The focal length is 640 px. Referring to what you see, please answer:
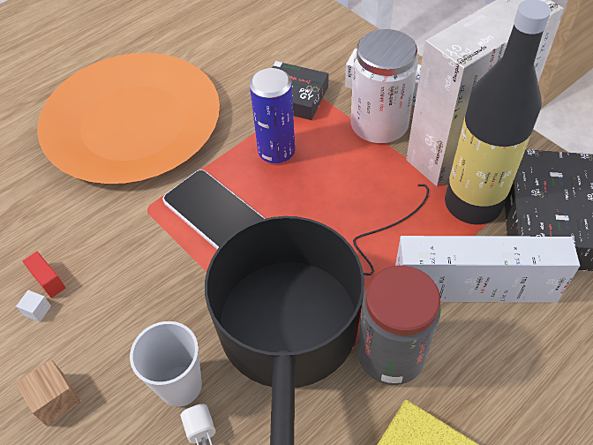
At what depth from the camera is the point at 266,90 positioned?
0.796m

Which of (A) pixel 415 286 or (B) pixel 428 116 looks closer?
(A) pixel 415 286

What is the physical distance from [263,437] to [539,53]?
1.846 ft

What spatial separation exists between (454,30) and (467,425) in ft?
1.439

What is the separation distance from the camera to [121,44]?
1063 millimetres

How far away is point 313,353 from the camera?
645 mm

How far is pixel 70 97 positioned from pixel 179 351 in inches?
18.75

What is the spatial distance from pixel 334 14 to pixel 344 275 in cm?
53.0

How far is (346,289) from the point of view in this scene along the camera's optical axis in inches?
30.48

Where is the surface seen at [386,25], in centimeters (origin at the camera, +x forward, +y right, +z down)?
(209.3, 29.2, -64.2)

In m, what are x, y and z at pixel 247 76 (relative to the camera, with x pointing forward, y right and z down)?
(1.009, -0.077, -0.229)

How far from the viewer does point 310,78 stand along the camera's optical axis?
960 millimetres

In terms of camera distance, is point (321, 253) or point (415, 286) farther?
point (321, 253)

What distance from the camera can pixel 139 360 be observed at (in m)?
0.662

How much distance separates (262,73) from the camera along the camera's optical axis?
814mm

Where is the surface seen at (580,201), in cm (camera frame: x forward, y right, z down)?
(78.6, 34.7, -2.5)

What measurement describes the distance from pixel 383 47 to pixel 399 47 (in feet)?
0.066

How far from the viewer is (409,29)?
2320 millimetres

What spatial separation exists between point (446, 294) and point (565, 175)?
8.87 inches

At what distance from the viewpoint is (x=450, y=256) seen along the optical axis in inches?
27.78
